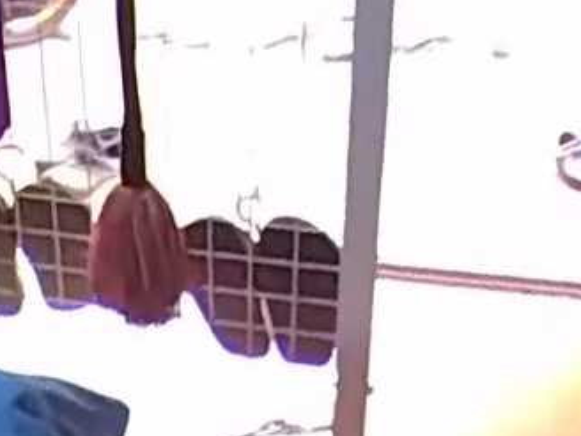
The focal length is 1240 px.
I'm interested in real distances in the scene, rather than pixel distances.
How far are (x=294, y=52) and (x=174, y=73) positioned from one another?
187 millimetres

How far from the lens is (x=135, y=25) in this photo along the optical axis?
1.248 m

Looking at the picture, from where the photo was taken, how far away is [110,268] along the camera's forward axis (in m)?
1.352

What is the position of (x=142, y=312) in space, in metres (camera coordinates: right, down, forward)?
(-0.171, 0.110, 1.419)

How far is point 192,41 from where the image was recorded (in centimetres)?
132.3

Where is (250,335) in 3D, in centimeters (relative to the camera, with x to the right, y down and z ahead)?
(-4.9, 14.5, 151.9)

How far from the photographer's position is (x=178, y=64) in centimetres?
133.5

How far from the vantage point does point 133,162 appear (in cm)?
134.8

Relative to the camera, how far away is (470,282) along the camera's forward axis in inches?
91.59

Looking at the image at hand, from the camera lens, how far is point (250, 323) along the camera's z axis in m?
1.501

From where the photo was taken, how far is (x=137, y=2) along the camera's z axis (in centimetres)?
123.1

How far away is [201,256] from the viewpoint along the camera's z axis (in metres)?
1.423

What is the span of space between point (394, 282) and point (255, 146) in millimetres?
823

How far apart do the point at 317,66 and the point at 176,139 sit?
0.220 m

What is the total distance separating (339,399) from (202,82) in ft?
1.335

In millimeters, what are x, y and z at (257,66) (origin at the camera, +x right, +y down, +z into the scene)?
(-38, -174, 1428)

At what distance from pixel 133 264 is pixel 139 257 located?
11 millimetres
